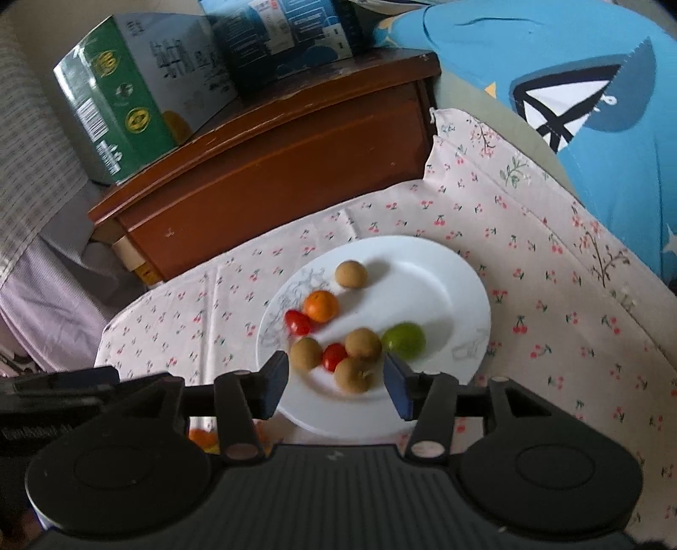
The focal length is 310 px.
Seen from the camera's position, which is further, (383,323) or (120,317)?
(120,317)

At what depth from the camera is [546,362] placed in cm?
19.1

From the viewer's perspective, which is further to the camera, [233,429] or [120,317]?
[120,317]

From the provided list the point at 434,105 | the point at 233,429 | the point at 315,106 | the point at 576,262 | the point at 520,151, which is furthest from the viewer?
the point at 434,105

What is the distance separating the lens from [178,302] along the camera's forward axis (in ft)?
1.304

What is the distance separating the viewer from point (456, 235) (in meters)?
0.314

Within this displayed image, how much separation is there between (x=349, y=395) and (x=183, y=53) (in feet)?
1.613

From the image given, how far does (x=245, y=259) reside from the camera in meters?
0.407

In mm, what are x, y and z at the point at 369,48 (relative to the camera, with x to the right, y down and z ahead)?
(63, -416, 439)

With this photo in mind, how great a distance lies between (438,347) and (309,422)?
11.4 centimetres

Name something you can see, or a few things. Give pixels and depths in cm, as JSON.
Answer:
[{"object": "tan round fruit", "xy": [350, 274], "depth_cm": 28.8}, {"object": "red cherry tomato", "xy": [297, 322], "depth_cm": 27.9}, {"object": "small orange", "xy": [321, 306], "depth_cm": 27.6}, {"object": "green lime-like fruit", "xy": [403, 340], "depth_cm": 22.0}]

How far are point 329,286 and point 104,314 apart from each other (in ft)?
1.697

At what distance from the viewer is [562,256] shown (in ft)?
0.663

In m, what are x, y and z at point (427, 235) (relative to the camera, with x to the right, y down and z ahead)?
(0.101, -0.053, 0.329)

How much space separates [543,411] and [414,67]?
35.8cm

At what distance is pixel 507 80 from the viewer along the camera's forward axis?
183mm

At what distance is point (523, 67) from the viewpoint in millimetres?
158

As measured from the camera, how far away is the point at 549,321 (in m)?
0.213
